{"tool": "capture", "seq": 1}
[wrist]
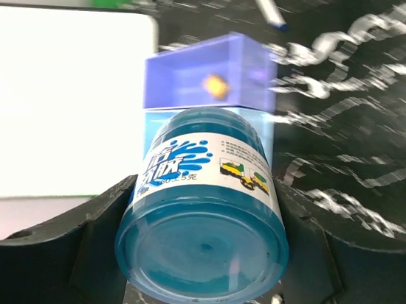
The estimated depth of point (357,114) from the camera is 291 millimeters.
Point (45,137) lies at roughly 454 millimeters from the camera.
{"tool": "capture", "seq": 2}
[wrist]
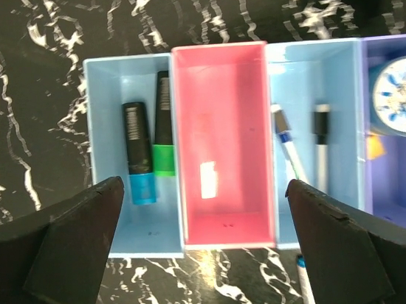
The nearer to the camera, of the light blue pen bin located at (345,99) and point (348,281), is point (348,281).
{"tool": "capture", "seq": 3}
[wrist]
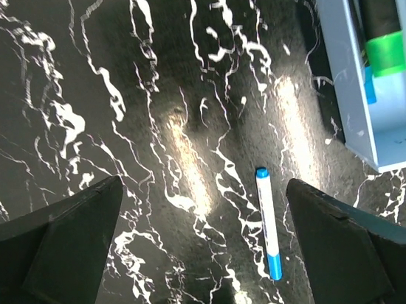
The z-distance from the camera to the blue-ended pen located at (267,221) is 291 millimeters.
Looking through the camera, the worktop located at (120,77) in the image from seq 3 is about 276 millimeters away.
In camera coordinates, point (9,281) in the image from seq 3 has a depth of 66 millimeters.
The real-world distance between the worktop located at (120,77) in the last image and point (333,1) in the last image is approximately 192 millimeters.
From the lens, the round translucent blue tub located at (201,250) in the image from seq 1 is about 100 millimeters away.
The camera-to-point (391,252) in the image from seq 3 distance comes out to 66 millimeters.
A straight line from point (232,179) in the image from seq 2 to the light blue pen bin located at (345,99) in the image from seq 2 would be 134 millimeters long.
